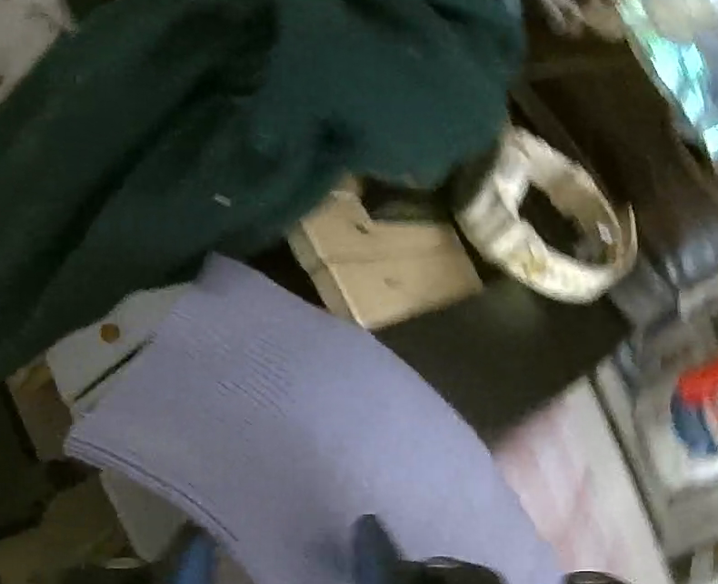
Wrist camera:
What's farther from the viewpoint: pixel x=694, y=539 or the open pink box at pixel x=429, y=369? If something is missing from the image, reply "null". null
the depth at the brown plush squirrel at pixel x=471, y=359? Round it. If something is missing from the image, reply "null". null
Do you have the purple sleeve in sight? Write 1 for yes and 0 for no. 1
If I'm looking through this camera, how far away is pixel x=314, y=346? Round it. 18 cm.
